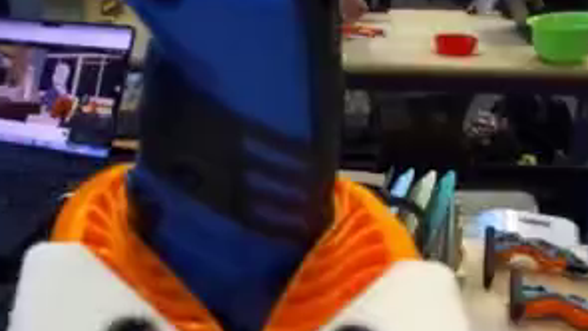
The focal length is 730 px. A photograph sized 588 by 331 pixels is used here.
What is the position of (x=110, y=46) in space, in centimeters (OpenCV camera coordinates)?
(-27.1, -17.5, 105.2)

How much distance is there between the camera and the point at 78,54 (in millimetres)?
1069

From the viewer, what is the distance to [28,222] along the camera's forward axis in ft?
2.978

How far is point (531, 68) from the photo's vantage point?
2.422 meters

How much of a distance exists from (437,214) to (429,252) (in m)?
0.049

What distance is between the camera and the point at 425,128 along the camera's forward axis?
3.036 m

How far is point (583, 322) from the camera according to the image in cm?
77.3

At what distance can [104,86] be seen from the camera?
3.447 ft

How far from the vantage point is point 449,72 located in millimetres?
2436

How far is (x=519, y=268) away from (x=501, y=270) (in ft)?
0.072

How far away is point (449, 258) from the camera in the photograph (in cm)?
86.5

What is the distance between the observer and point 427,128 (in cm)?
303.9

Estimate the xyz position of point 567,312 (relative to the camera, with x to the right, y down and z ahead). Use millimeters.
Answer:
(279, 150, 781)

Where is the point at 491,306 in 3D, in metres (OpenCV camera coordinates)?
(0.210, 0.151, 0.807)
